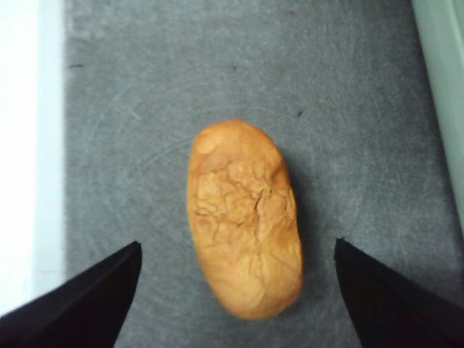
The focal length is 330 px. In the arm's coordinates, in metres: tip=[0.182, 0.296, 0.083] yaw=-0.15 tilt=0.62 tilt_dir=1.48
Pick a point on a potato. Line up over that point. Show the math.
Potato: pixel (242, 218)
Going straight down, the gripper lands at: (241, 252)
Gap right in the image ≈ 0.000 m
Gap up in the image ≈ 0.014 m
Image right, in the arm's axes = (cos(yaw), sin(yaw)) = (cos(-0.15), sin(-0.15)) = (0.989, -0.149)
Image up, in the arm's axes = (-sin(yaw), cos(yaw)) = (0.149, 0.989)
Move = gap right * image right + gap up * image up = 0.000 * (0.989, -0.149) + 0.014 * (0.149, 0.989) = (0.002, 0.014) m
New position = tip + move = (0.182, 0.296) + (0.002, 0.014) = (0.184, 0.310) m
Length of the move = sqrt(0.002^2 + 0.014^2) = 0.014 m
Lined up already (within 0.02 m)? 0.014 < 0.02, so yes
